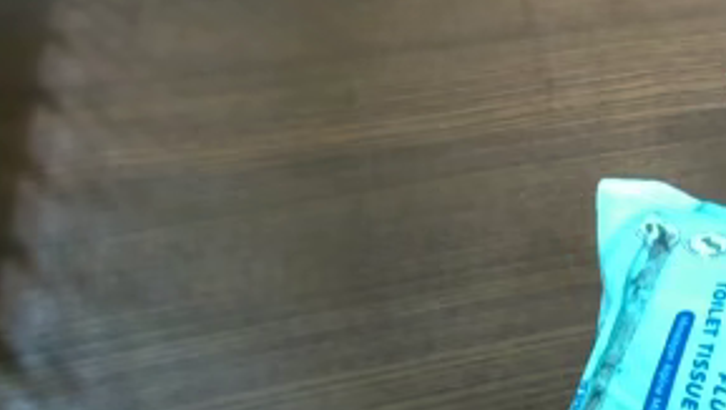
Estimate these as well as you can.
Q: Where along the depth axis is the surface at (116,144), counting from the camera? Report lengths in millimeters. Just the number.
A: 319
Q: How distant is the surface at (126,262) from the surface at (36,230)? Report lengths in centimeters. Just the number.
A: 3.7
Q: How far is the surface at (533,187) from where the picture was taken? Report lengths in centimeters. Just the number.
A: 27.4
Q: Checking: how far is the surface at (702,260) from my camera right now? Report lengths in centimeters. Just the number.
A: 20.0
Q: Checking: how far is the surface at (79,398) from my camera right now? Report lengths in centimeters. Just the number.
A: 25.4
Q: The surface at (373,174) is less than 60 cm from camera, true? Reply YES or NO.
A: YES
